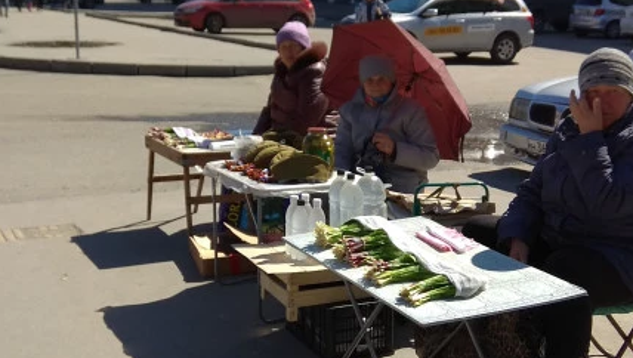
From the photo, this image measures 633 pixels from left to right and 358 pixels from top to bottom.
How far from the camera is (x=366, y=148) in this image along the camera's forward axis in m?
5.81

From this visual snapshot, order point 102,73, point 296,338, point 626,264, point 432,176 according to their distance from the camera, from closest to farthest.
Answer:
point 626,264 < point 296,338 < point 432,176 < point 102,73

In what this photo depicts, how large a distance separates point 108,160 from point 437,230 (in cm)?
635

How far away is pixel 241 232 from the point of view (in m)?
6.00

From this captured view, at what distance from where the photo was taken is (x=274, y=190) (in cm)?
523

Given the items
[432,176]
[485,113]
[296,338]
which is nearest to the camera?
[296,338]

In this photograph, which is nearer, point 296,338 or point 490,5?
point 296,338

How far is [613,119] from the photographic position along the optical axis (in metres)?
4.07

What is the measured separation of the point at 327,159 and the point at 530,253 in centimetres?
169

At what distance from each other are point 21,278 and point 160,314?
1.16 meters

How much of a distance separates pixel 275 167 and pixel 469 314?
7.49 ft

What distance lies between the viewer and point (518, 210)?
435 cm

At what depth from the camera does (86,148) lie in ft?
34.9

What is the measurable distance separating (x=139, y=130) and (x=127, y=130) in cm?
15

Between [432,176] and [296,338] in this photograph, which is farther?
[432,176]

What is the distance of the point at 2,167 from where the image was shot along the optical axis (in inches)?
376

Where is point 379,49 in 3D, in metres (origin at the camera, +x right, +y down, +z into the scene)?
(0.41, -0.85, 6.11)

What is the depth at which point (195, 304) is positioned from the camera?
5.56 m

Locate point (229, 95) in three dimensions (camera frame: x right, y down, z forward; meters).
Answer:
(-1.47, -1.42, 15.88)

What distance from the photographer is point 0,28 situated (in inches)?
1196

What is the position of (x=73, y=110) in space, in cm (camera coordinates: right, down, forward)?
(-352, -99, 1361)

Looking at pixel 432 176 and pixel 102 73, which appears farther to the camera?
pixel 102 73

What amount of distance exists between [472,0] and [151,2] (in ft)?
142
